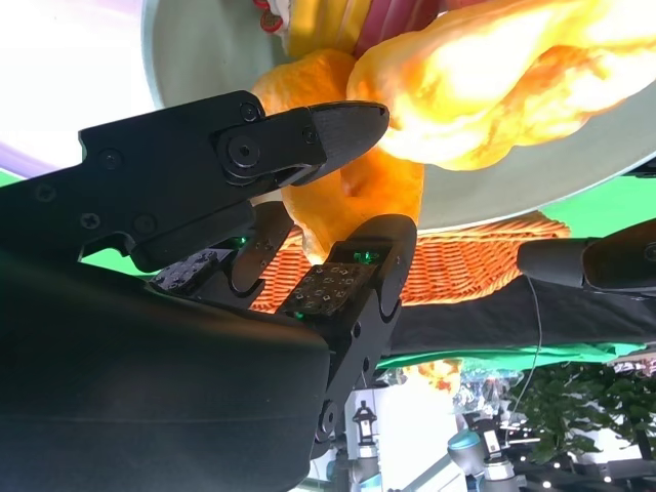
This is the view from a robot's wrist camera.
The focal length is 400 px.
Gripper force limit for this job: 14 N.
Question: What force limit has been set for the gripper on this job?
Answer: The gripper force limit is set to 14 N.

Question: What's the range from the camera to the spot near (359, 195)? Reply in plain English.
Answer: The spot near (359, 195) lies at roughly 14.4 cm from the camera.

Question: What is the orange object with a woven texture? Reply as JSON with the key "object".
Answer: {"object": "wicker basket"}

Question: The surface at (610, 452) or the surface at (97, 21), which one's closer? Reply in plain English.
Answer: Depth-wise, of the surface at (97, 21) and the surface at (610, 452), the nearer is the surface at (97, 21).

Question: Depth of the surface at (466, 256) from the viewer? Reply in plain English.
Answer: The range from the camera to the surface at (466, 256) is 43.0 cm.

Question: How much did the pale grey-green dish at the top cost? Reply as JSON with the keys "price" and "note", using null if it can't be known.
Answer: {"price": null, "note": "The photo doesn't show what the dish cost, so I can't tell."}

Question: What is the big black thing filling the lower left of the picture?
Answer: It is part of a black robot gripper.

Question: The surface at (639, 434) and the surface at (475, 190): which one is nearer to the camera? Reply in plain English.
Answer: Depth-wise, of the surface at (639, 434) and the surface at (475, 190), the nearer is the surface at (475, 190).

